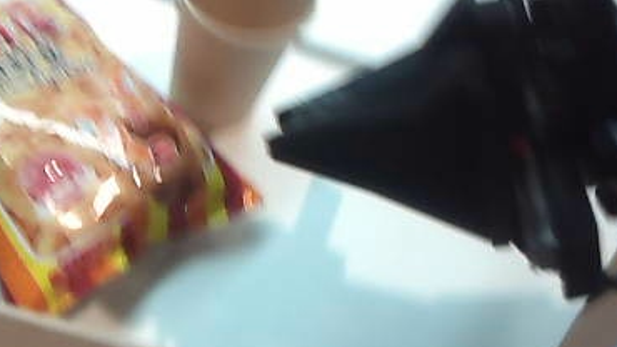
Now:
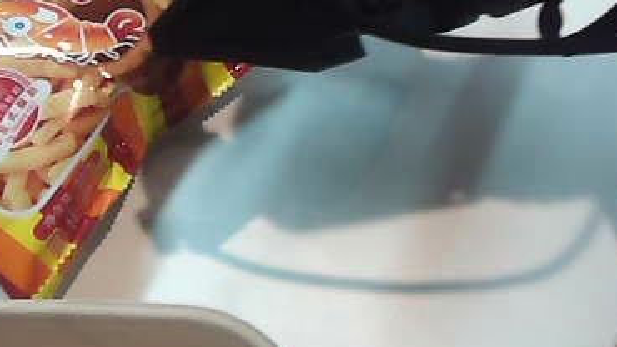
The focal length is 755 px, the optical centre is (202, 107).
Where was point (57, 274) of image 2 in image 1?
[60, 313]
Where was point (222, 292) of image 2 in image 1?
out of view
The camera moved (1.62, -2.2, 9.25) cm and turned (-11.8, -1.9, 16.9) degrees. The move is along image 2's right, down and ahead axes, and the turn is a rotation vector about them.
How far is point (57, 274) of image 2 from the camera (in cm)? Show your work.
Match in image 1: (60, 313)
Lens distortion: small
With the camera's turn undone = (60, 313) rotated by (11.8, 1.9, -16.9) degrees = (131, 181)
Disparity in y = 181 - 274 = -93 px
Pixels from centre = 181 - 107 = 74 px
Depth = (focal length × move down - pixels from centre × move ahead) / disparity = (755 × (-2.2) - 74 × 9.25) / (-93) = (-1661 - 684.5) / (-93) = -2345.5 / (-93) = 25.2 cm
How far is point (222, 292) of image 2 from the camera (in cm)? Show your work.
Match in image 1: out of view, so can't triangulate
Estimated depth ≈ 28.1 cm
